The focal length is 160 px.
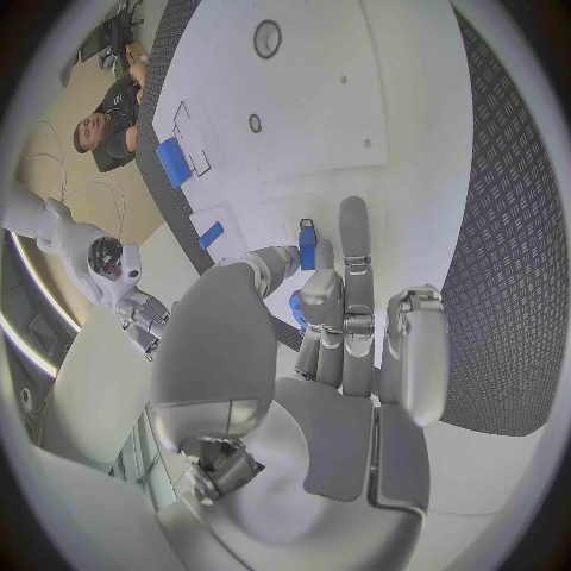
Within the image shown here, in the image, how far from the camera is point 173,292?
105.9 centimetres

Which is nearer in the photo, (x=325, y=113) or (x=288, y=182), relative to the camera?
(x=325, y=113)

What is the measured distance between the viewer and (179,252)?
1.106m

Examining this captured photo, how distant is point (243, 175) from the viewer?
14.0 cm

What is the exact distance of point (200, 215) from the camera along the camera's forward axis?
228 millimetres

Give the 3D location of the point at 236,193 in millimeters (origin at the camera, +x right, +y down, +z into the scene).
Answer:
(-57, -82, 162)

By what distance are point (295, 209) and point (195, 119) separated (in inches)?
5.10

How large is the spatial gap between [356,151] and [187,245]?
47.1cm

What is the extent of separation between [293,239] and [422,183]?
11.1 cm

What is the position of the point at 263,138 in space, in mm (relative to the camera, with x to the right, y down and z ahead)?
(-18, -90, 102)

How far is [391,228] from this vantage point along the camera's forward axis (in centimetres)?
9.1

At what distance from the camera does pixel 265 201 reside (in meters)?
0.144

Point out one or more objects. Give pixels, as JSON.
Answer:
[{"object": "board", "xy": [357, 107]}]

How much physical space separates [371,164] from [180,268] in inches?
53.83

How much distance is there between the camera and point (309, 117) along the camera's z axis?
7.6 cm

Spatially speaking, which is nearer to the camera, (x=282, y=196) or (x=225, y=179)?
(x=282, y=196)

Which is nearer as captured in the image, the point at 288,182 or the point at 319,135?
the point at 319,135

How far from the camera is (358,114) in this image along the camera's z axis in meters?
0.061
